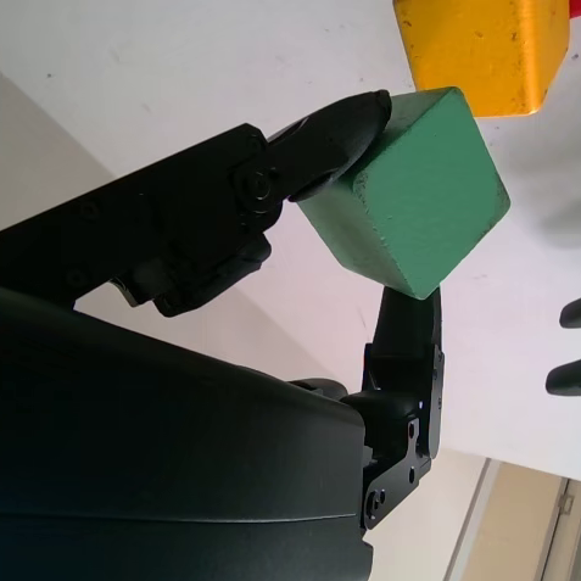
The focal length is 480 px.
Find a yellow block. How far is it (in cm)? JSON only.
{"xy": [485, 48], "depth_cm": 16.1}
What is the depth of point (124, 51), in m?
0.411
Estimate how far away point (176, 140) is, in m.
0.479
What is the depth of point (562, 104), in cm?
26.2
